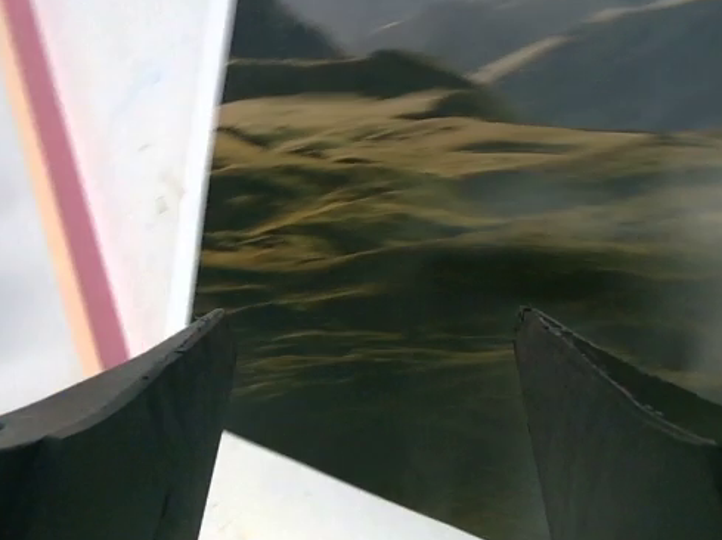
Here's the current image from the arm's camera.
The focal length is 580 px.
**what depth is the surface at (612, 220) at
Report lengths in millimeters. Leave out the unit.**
212

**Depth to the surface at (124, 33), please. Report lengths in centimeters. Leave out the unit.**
30.9

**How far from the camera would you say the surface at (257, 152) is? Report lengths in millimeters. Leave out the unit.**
278

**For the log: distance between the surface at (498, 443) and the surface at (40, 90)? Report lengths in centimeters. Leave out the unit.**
31.9

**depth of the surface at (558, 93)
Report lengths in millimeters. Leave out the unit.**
217

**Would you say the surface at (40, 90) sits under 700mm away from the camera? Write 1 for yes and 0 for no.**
1

